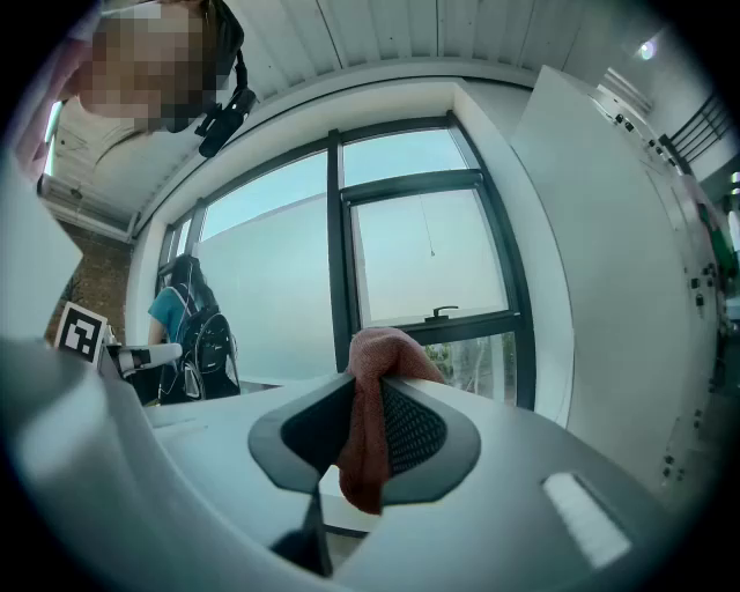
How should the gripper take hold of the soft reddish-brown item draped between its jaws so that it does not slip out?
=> Grip a thick fold firmly.
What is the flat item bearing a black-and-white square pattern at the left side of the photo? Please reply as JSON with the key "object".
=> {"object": "fiducial marker"}
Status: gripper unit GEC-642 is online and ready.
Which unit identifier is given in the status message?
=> GEC-642
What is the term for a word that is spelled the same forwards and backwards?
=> A palindrome
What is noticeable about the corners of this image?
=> They are dark, from the fisheye lens.
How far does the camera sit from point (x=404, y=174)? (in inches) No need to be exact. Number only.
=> 38
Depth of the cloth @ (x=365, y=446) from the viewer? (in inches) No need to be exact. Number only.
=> 4
